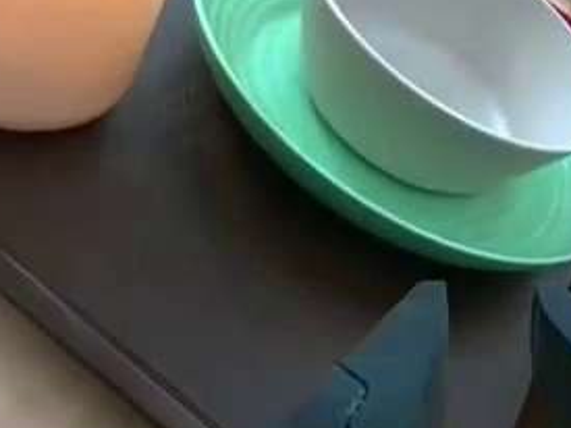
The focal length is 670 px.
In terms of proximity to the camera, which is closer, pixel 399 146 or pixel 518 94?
pixel 399 146

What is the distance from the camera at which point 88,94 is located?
0.255 m

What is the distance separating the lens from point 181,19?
13.95 inches

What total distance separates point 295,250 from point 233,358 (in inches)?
2.30

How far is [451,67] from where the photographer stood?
0.396 meters

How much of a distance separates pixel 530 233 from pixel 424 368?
0.275 metres

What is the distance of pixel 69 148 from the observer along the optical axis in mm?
278

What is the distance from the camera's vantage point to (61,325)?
21.7cm

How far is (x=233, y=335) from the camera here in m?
0.254

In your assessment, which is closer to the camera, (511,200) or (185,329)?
(185,329)

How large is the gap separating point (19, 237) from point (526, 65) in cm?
27.4

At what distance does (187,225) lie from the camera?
27.7 centimetres

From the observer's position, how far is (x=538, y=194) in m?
0.352

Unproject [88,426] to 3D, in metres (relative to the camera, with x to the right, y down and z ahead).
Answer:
(-0.057, 0.063, 0.219)

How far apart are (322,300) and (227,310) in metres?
0.041

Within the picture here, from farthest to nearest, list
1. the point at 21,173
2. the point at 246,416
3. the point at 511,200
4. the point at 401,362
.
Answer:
the point at 511,200 → the point at 21,173 → the point at 246,416 → the point at 401,362

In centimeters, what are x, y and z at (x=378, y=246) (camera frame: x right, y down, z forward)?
(4.3, 1.5, 30.8)

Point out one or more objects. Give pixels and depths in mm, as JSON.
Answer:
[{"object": "white bowl", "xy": [453, 50], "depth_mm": 398}]
